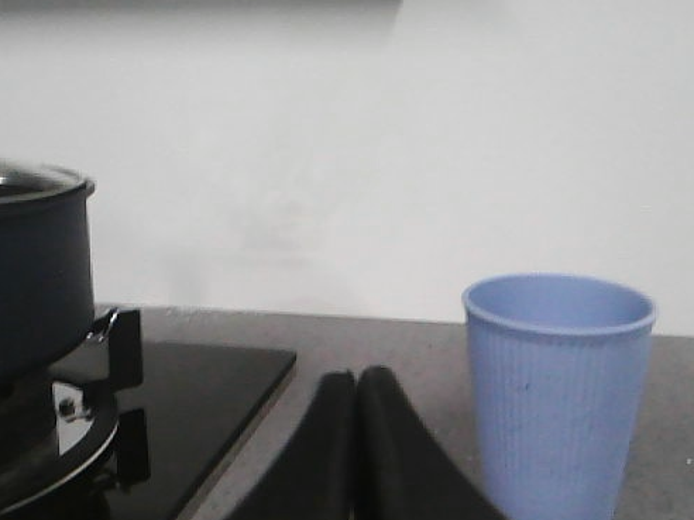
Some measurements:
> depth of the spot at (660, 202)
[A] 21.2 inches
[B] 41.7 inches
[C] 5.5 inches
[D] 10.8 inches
A
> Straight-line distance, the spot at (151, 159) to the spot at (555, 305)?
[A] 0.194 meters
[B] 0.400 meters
B
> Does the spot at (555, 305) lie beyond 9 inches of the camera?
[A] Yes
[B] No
A
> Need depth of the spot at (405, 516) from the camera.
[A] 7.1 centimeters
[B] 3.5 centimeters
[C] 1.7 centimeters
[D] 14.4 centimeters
A
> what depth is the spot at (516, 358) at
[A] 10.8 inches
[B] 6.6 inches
A
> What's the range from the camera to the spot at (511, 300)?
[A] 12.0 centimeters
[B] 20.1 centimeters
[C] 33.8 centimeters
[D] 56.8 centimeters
C
